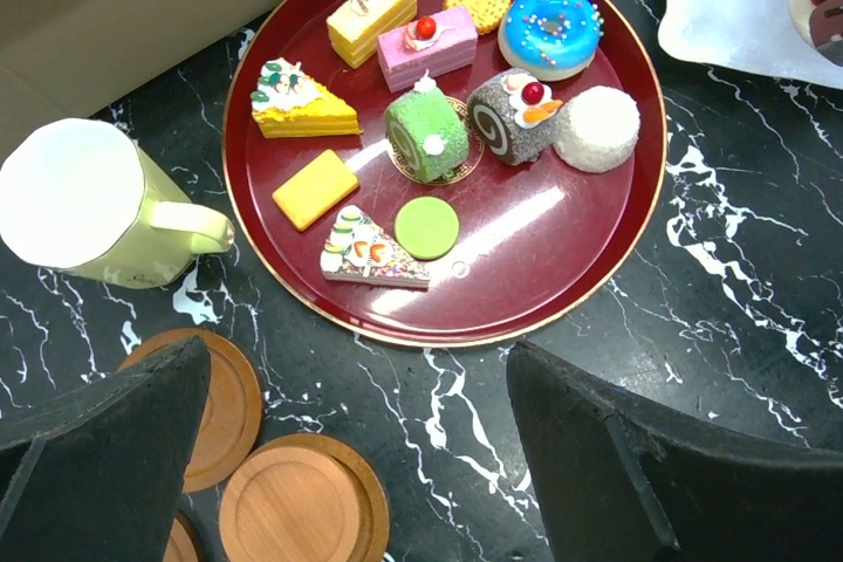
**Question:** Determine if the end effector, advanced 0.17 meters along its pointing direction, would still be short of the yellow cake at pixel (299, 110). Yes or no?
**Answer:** yes

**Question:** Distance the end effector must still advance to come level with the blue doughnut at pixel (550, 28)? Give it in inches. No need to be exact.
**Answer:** Looks like 11 inches.

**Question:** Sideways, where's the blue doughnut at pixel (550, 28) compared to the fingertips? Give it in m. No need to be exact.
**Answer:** Maybe 0.13 meters to the right.

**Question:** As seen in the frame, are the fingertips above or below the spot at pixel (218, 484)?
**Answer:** The fingertips appear above the spot at pixel (218, 484) in the frame.

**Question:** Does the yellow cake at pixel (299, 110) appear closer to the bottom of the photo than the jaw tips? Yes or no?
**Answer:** No.

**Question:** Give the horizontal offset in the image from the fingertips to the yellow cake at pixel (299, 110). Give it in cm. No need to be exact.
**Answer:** 4 centimeters to the left to line up with the yellow cake at pixel (299, 110).

